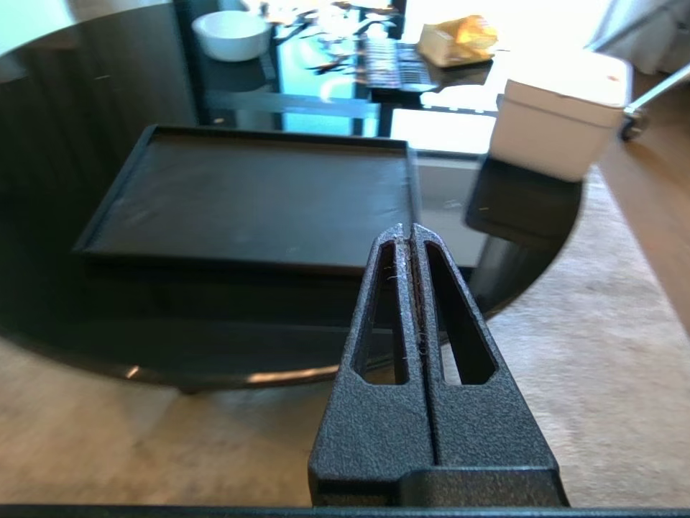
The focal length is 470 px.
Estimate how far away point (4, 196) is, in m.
0.531
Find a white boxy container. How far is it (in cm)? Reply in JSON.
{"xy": [569, 85], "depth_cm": 56.2}
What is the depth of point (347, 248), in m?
0.500
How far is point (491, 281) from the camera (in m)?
0.496
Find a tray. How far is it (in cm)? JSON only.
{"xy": [256, 198], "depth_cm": 55.0}
